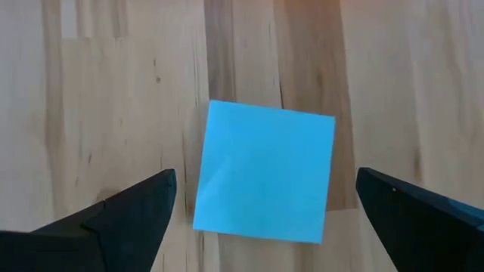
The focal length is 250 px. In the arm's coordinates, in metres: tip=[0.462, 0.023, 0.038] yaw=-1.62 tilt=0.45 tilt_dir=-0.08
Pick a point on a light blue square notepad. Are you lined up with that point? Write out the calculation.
Light blue square notepad: pixel (265, 177)
Spot straight below the gripper: (263, 174)
Error right in the image ≈ 0.000 m
Error up in the image ≈ -0.002 m
Image right, in the arm's axes = (cos(yaw), sin(yaw)) = (cos(-1.62), sin(-1.62)) = (-0.049, -0.999)
Image up, in the arm's axes = (-sin(yaw), cos(yaw)) = (0.999, -0.049)
Move = error right * image right + error up * image up = 0.000 * (-0.049, -0.999) + (-0.002) * (0.999, -0.049) = (-0.002, 0.000) m
Target = tip + move = (0.462, 0.023) + (-0.002, 0.000) = (0.460, 0.023) m
Length of the move = sqrt((-0.002)^2 + 0.000^2) = 0.002 m
Lined up (within 0.02 m)? 0.002 < 0.02, so yes
